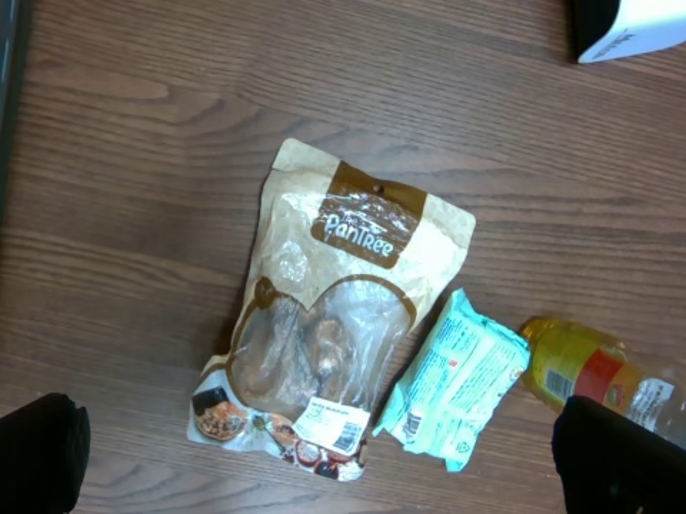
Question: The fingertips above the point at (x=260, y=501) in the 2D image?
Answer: Yes.

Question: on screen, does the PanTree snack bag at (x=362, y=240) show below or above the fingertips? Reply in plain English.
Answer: In the photo, the PanTree snack bag at (x=362, y=240) is above the fingertips.

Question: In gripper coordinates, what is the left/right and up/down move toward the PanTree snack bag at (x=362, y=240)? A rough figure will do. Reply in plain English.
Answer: To line the gripper up with the PanTree snack bag at (x=362, y=240) in its own frame, it should move 4 centimeters right and 6 centimeters down.

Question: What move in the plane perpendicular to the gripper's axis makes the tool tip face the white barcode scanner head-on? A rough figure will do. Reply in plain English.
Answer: 20 centimeters right and 8 centimeters up in the gripper's frame.

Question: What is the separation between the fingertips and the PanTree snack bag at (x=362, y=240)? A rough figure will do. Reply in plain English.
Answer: Around 24 centimeters, I'd say.

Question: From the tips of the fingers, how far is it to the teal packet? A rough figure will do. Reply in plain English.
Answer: The fingertips are 27 centimeters from the teal packet.

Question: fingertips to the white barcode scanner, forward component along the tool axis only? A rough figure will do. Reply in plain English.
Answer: 26 centimeters.

